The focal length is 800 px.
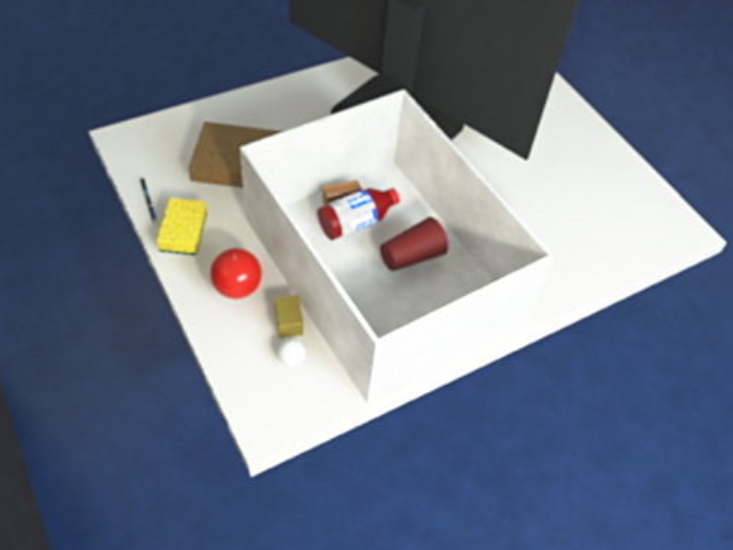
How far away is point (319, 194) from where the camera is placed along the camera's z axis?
140.7 centimetres

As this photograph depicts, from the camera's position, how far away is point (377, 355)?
1.065m

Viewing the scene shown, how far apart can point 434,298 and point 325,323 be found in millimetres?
197

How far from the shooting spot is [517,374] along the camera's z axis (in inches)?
75.60

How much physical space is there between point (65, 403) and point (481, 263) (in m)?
1.023

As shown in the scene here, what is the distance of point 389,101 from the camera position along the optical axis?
1.330 m

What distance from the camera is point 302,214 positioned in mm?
1378

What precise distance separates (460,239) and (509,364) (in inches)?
26.19

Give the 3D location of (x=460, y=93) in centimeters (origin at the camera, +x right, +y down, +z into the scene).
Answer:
(16.3, -31.3, 137.7)

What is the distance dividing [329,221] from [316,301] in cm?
16.9

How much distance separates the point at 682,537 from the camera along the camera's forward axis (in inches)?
67.38

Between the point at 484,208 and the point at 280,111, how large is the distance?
49.2 centimetres

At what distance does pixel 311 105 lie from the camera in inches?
60.81

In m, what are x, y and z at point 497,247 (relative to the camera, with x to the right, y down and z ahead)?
(0.208, -0.044, 1.261)

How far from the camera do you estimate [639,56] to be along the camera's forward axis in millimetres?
2687

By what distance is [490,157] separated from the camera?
149.5 centimetres

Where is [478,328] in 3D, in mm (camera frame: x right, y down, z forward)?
(166, 78, 1187)
